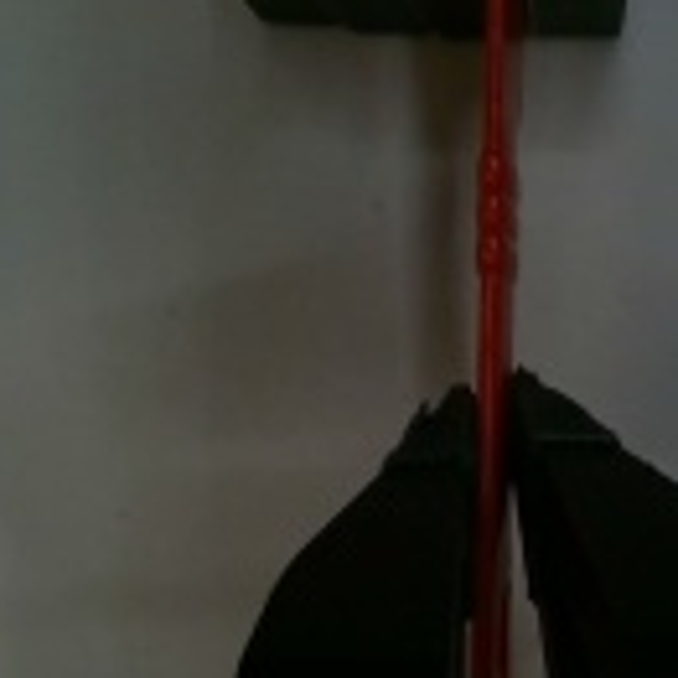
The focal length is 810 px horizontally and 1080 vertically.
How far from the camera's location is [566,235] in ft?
0.593

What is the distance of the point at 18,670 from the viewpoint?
224 millimetres

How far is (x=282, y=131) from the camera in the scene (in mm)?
201

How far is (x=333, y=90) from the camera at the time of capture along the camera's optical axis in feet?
0.646

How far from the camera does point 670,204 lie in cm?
17.4

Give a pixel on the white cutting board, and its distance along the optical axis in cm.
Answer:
(85, 364), 21.7 cm

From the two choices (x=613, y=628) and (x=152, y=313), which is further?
(x=152, y=313)

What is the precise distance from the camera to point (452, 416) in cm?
12.7

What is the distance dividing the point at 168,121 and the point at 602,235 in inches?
4.30

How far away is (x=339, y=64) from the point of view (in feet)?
0.644

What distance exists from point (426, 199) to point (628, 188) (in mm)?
47

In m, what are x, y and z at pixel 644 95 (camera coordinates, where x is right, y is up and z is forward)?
(0.069, 0.041, 0.176)

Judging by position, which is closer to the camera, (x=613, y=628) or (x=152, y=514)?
(x=613, y=628)

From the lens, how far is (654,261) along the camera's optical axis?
17.5cm

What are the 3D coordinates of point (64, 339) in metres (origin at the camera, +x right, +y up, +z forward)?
(-0.070, 0.000, 0.219)

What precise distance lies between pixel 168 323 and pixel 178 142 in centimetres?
3.4

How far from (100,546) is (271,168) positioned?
0.280 feet
